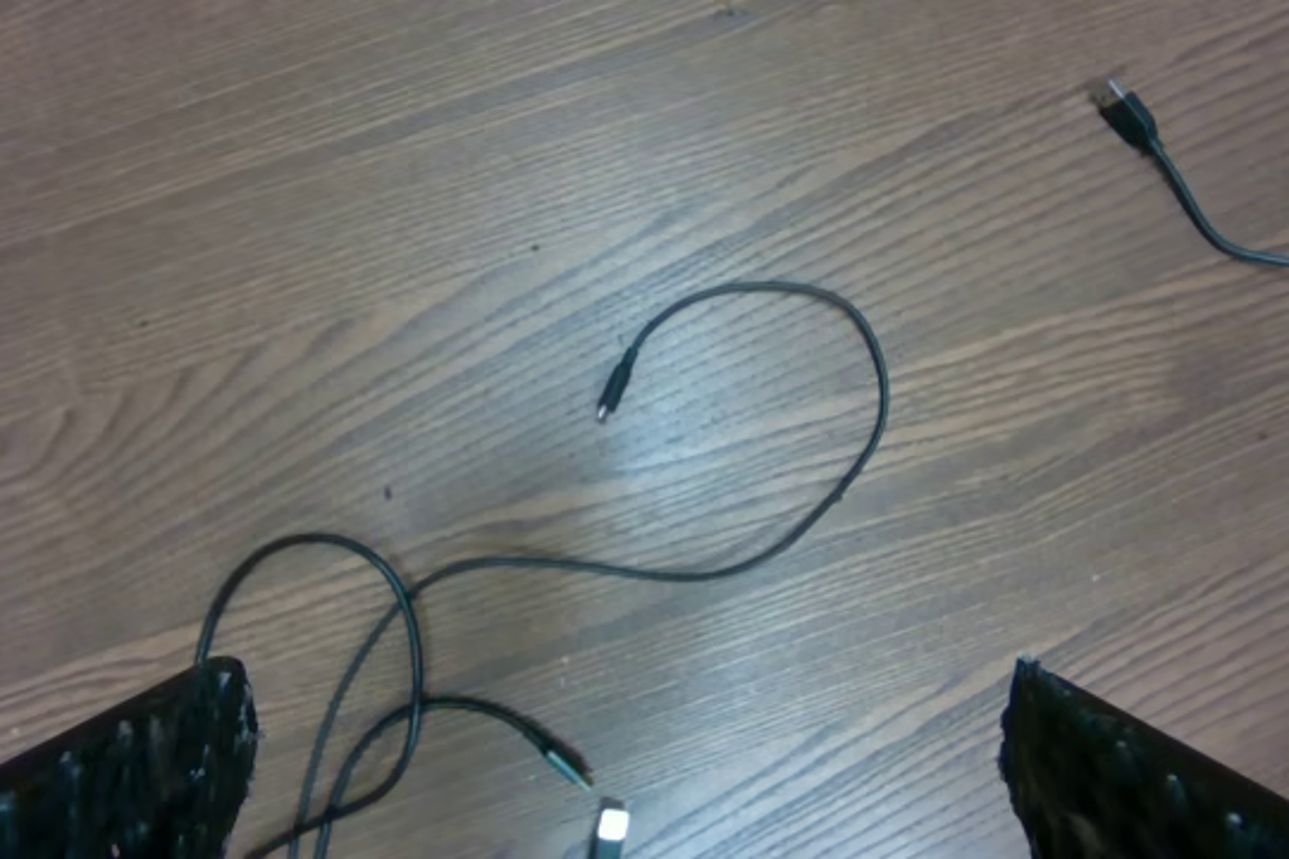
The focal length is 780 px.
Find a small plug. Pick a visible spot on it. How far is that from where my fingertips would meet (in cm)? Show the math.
Where the fingertips would meet: at (632, 705), depth ≈ 9.5 cm
Small plug: at (1123, 108), depth ≈ 42.9 cm
Forward = object depth - fingertip depth = 42.9 - 9.5 = 33.4 cm
Right of the fingertips ≈ 27.1 cm
Down from the fingertips ≈ -21.4 cm
Distance = sqrt(forward^2 + right^2 + down^2) = sqrt(33.4^2 + 27.1^2 + (-21.4)^2) = 48.0 cm
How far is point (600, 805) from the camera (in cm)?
39.6
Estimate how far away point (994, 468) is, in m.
0.416
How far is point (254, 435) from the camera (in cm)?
39.5
